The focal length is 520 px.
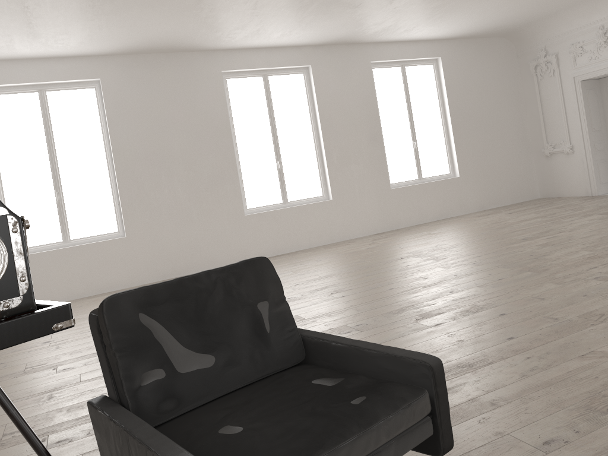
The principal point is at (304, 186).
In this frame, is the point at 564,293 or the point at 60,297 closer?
the point at 564,293

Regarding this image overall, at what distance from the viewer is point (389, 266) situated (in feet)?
22.4

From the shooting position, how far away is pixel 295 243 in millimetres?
9793

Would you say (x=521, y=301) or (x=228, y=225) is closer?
(x=521, y=301)

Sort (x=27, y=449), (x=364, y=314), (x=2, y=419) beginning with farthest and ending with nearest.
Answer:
(x=364, y=314) > (x=2, y=419) > (x=27, y=449)

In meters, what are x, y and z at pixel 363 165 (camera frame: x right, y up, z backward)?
(1.18, 0.40, -10.45)

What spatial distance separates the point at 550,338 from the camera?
345cm

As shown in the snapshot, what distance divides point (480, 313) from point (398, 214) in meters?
6.53

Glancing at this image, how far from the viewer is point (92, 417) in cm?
195

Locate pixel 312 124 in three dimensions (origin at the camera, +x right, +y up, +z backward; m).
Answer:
(0.17, 1.20, -10.22)

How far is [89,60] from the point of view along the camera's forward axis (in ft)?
28.0

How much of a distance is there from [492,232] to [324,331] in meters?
4.80

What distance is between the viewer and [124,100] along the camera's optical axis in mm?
8707

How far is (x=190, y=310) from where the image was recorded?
2.14 m

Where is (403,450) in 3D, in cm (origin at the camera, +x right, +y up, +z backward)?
(32, -86, -170)

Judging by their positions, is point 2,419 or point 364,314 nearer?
point 2,419

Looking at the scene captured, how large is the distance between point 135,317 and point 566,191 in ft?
38.0

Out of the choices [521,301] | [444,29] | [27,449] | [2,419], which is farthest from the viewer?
[444,29]

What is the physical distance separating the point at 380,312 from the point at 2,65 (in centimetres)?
692

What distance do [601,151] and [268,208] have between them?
7.14 meters

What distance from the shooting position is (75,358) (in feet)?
15.7

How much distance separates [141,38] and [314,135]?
12.1 ft

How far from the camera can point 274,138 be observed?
32.4 ft
